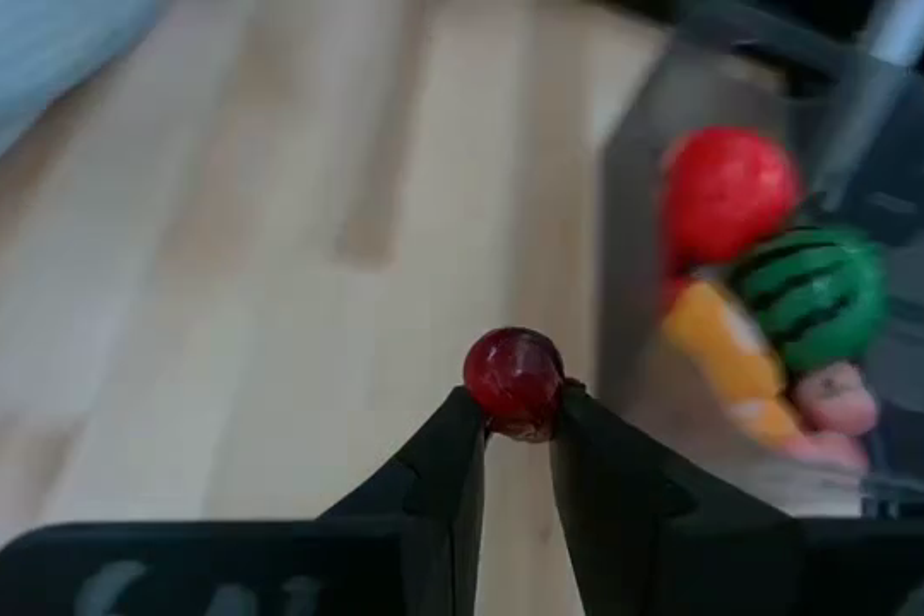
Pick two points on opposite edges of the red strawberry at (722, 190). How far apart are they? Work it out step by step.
Real span ≈ 5.5 cm
Edge pixels: (701, 131), (745, 251)
Span in the image = √((745 − 701)² + (251 − 131)²) = 128 px
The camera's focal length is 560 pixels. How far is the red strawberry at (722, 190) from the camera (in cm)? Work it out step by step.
Distance from the camera = focal length × real span ÷ span in the image = 560 × 5.5 ÷ 128 = 24.1 cm
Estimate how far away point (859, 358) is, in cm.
23.4
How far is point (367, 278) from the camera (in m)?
0.220
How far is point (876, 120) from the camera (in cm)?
27.5
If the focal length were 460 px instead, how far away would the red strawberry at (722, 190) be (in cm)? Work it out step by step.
Distance from the camera = focal length × real span ÷ span in the image = 460 × 5.5 ÷ 128 = 19.8 cm
